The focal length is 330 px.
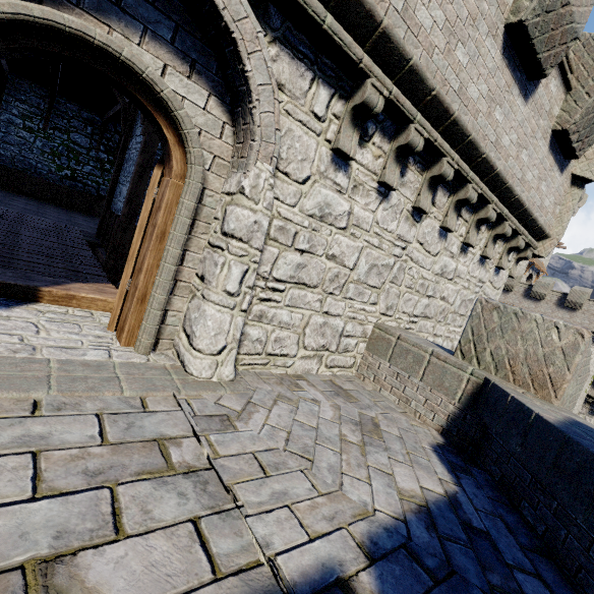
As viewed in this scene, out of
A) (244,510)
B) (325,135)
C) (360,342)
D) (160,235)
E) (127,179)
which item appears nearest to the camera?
(244,510)

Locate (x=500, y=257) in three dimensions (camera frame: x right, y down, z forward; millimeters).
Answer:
(4978, -960, 7905)

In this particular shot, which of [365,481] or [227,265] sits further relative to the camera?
[227,265]

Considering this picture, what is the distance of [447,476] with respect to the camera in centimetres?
351

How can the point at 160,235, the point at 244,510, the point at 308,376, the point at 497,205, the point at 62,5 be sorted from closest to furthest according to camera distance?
the point at 244,510
the point at 62,5
the point at 160,235
the point at 308,376
the point at 497,205

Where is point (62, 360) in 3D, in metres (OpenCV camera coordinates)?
(-2.20, 0.60, 3.08)

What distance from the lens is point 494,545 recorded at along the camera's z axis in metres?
2.72

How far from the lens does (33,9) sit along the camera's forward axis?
2454mm

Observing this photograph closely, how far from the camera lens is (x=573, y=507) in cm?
253

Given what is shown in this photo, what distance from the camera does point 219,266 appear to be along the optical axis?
140 inches

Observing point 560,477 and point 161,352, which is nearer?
point 560,477

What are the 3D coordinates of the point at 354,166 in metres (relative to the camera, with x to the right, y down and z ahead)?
(0.78, -1.79, 4.42)

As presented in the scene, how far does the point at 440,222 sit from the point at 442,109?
203 cm

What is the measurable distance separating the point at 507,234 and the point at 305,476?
697cm

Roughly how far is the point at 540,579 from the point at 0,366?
4.58m

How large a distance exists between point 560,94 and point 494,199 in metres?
2.62

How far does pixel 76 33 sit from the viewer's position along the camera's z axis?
8.69 ft

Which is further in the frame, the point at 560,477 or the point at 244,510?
the point at 560,477

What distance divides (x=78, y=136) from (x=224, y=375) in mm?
18690

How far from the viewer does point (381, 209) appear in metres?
5.00

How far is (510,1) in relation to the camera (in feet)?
15.4

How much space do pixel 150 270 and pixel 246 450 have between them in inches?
88.3

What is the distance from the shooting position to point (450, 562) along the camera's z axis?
2354 millimetres
